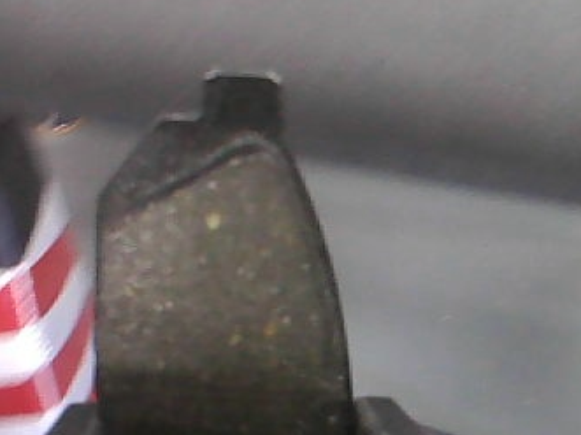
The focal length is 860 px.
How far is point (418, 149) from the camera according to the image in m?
0.480

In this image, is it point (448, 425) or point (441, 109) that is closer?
point (441, 109)

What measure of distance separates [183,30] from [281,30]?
0.054 m

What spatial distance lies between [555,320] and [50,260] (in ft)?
2.561

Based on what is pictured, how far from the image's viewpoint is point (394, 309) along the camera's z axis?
4.120 feet

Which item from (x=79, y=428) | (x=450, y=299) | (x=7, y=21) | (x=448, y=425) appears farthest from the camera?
(x=450, y=299)

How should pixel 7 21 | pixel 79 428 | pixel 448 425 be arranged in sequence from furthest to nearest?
1. pixel 448 425
2. pixel 7 21
3. pixel 79 428

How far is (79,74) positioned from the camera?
0.464 m

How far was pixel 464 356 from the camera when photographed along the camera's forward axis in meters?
1.203

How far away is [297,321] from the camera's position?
0.111 metres

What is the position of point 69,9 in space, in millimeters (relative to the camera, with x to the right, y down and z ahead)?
(-119, -113, 467)

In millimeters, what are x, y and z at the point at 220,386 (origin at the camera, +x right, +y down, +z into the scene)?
(-9, 22, 110)

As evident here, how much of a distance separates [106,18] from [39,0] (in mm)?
37

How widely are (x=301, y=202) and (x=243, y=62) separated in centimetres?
36.3

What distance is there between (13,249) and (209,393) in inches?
24.07

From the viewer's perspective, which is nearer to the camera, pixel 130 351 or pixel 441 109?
pixel 130 351

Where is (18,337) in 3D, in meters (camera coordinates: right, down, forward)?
(-0.237, 0.105, 0.741)

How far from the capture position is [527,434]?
1.142 metres

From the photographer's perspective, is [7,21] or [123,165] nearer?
[123,165]

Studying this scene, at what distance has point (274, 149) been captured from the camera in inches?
4.35

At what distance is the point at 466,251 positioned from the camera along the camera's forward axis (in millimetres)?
1324

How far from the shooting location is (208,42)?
46.9 centimetres

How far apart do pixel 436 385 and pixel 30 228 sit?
25.83 inches
